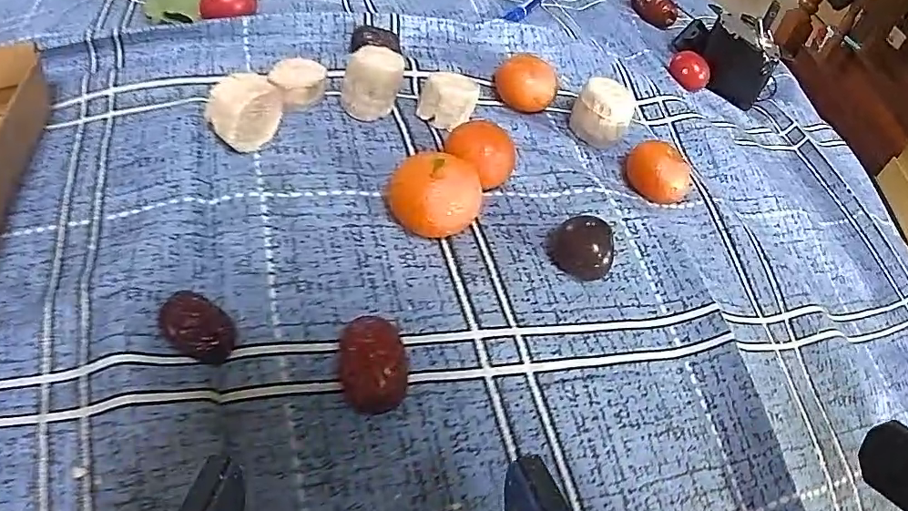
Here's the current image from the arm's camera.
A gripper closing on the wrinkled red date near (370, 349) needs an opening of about 2.1cm.
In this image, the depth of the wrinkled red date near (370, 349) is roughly 17.2cm.
